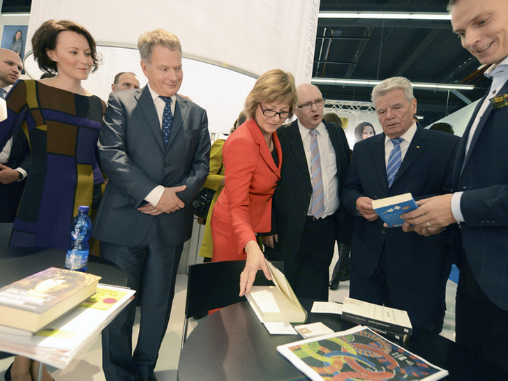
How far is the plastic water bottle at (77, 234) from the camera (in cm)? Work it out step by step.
Endpoints: (84, 205), (75, 270)
True size ~ 25.4 cm
Apparent size = sqrt((84 - 75)**2 + (270 - 205)**2) = 66 px
Focal length ~ 320 px
Depth = focal length * true size / apparent size = 320 * 25.4 / 66 = 123.2 cm
